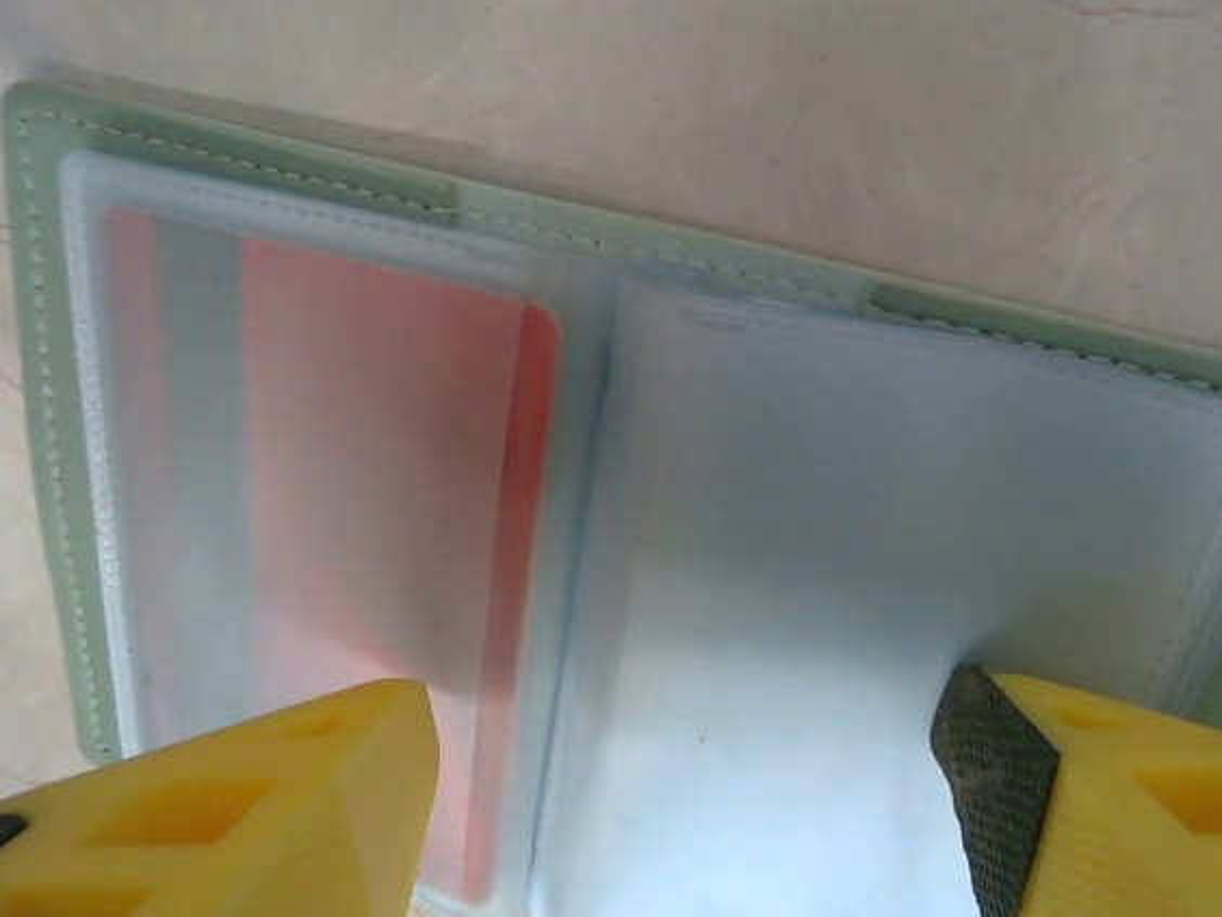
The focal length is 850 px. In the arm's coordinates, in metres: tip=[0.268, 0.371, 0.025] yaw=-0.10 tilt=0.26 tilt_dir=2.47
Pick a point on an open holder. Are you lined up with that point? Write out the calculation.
Open holder: pixel (867, 592)
Spot straight below the gripper: (703, 700)
Error right in the image: about 0.017 m
Error up in the image: about 0.016 m
Image right, in the arm's axes = (cos(yaw), sin(yaw)) = (cos(-0.10), sin(-0.10)) = (0.995, -0.100)
Image up, in the arm's axes = (-sin(yaw), cos(yaw)) = (0.100, 0.995)
Move = error right * image right + error up * image up = 0.017 * (0.995, -0.100) + 0.016 * (0.100, 0.995) = (0.019, 0.014) m
New position = tip + move = (0.268, 0.371) + (0.019, 0.014) = (0.287, 0.385) m
Distance to move = sqrt(0.019^2 + 0.014^2) = 0.024 m
Lined up (within 0.02 m)? 0.024 >= 0.02, so no
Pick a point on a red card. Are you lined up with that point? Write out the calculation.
Red card: pixel (393, 527)
Spot straight below the gripper: (703, 700)
Error right in the image: about -0.041 m
Error up in the image: about 0.015 m
Image right, in the arm's axes = (cos(yaw), sin(yaw)) = (cos(-0.10), sin(-0.10)) = (0.995, -0.100)
Image up, in the arm's axes = (-sin(yaw), cos(yaw)) = (0.100, 0.995)
Move = error right * image right + error up * image up = -0.041 * (0.995, -0.100) + 0.015 * (0.100, 0.995) = (-0.039, 0.019) m
New position = tip + move = (0.268, 0.371) + (-0.039, 0.019) = (0.229, 0.390) m
Distance to move = sqrt((-0.039)^2 + 0.019^2) = 0.043 m
Lined up (within 0.02 m)? 0.043 >= 0.02, so no
